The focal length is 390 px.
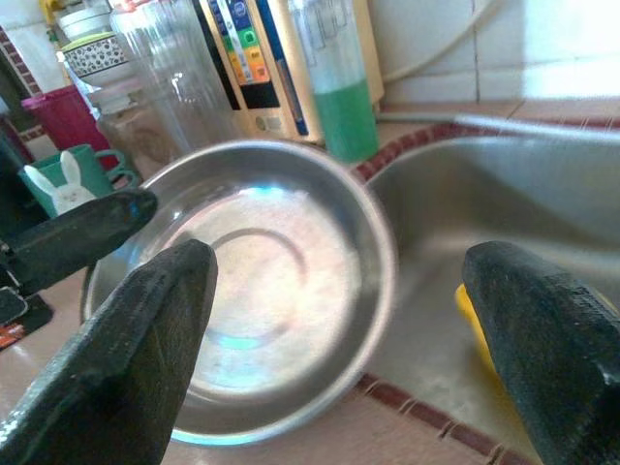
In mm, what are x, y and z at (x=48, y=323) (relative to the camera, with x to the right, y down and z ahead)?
(-221, 80, 328)

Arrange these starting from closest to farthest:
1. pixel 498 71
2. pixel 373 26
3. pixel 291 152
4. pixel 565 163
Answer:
pixel 291 152
pixel 565 163
pixel 498 71
pixel 373 26

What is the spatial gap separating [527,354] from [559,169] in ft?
1.184

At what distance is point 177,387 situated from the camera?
75mm

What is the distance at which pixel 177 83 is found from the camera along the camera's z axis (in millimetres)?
422

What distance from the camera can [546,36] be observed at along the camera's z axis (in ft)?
1.287

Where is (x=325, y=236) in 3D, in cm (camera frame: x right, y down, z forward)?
(0.9, 0.5, 22.1)

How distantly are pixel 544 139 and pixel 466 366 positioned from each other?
22.5cm

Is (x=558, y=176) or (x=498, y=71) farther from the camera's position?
(x=498, y=71)

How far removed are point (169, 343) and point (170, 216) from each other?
0.189 meters

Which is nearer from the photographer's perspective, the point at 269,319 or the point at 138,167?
the point at 269,319

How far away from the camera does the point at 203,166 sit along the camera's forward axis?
235mm

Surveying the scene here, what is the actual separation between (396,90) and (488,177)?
0.633 ft

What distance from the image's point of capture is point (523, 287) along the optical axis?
74 millimetres

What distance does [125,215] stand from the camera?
218mm

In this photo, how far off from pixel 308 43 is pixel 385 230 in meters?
0.254

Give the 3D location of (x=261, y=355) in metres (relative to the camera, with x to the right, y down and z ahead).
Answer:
(-0.026, 0.067, 0.207)

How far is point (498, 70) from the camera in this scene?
0.437m

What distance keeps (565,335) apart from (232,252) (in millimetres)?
195

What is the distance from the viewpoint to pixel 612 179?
341mm

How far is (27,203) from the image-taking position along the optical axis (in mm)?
456

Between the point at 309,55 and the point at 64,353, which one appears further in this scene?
the point at 309,55

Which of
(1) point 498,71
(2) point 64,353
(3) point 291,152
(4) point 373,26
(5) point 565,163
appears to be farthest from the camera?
(4) point 373,26
